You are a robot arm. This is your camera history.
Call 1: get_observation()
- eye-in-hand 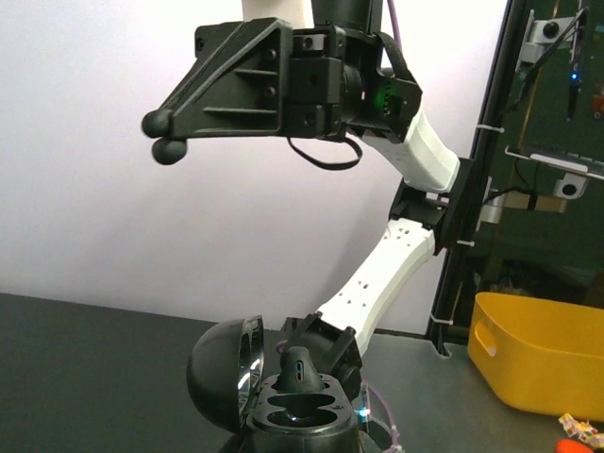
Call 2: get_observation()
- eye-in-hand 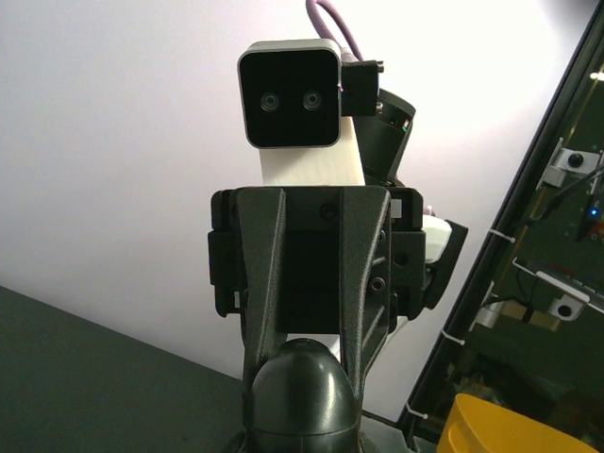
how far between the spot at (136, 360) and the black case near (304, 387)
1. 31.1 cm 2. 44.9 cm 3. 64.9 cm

3. 64.9 cm

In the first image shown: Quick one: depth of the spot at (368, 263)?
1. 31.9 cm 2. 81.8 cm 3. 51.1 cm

3. 51.1 cm

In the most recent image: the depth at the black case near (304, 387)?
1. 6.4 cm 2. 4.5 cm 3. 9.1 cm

3. 9.1 cm

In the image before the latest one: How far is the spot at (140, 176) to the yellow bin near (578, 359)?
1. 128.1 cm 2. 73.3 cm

2. 73.3 cm

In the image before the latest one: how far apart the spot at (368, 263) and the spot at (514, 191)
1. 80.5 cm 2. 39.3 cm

2. 39.3 cm

